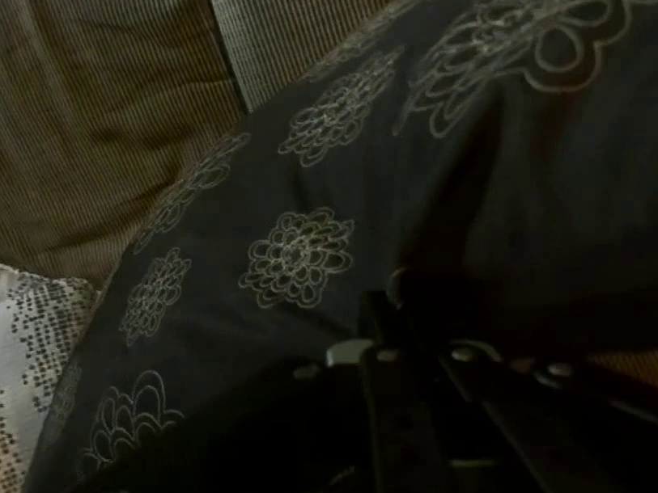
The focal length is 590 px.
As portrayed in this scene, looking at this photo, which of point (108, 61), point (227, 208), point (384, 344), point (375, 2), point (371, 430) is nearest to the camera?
point (371, 430)

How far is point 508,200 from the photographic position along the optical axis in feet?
0.496

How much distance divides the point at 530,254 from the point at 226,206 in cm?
10.3

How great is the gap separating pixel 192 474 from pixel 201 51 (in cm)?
60.9

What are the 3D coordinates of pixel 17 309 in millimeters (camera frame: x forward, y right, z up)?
(663, -362, -74)

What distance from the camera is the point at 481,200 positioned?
6.08 inches

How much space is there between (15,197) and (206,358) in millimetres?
643

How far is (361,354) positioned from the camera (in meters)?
0.130

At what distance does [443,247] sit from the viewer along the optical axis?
15.6cm

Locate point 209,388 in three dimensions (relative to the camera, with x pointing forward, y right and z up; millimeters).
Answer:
(167, -34, -41)

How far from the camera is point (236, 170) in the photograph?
0.697 ft

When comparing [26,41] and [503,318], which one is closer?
[503,318]

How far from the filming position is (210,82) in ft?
2.120

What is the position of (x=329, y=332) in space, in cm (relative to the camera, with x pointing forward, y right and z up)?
(16.1, 0.0, -2.4)

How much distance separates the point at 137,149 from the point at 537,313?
1.988 feet

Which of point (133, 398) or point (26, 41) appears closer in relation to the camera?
point (133, 398)

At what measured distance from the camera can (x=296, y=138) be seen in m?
0.203

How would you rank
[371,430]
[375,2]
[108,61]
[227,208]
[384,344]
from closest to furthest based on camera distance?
[371,430] < [384,344] < [227,208] < [375,2] < [108,61]

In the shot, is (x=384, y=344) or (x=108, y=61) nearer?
(x=384, y=344)

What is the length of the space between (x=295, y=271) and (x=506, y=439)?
0.090 meters

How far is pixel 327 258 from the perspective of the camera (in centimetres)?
17.1

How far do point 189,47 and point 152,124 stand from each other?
9.6 centimetres

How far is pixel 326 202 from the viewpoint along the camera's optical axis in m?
0.181
